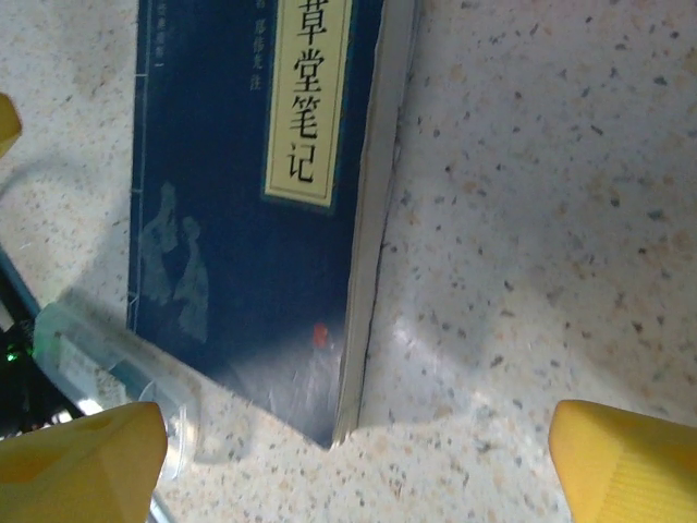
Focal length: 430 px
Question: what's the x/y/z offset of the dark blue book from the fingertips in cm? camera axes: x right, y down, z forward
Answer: (-2.8, -8.8, 4.5)

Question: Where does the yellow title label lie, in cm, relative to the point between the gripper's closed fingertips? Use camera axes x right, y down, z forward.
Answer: (-1.3, -10.5, 3.1)

